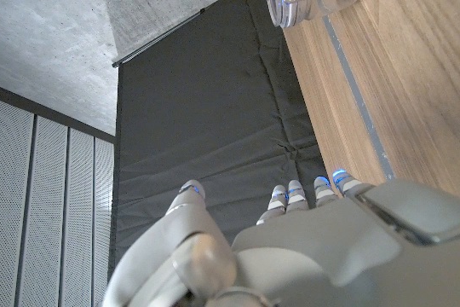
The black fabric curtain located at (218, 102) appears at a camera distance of 75.6 cm.
